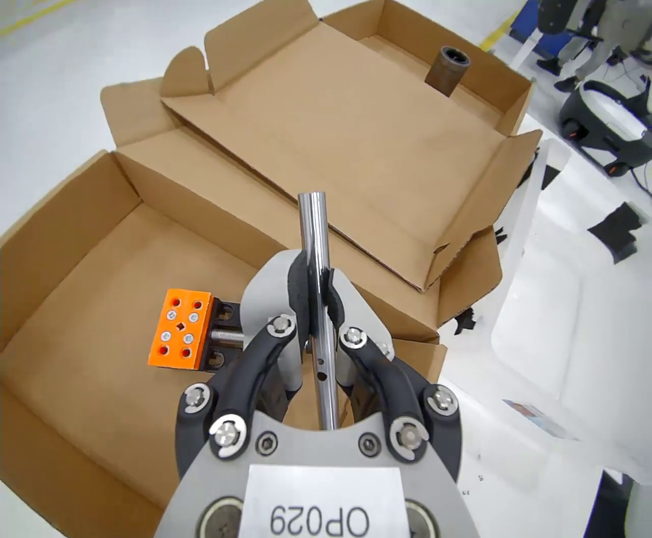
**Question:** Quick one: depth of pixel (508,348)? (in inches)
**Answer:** 10.3in.

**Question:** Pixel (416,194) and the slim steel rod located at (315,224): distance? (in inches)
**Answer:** 7.0in.

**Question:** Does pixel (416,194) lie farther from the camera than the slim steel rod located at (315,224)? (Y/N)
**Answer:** Y.

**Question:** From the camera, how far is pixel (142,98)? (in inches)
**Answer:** 8.6in.

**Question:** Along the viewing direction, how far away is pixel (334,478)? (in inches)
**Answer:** 2.1in.

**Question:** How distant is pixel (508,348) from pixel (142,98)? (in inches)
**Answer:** 17.9in.

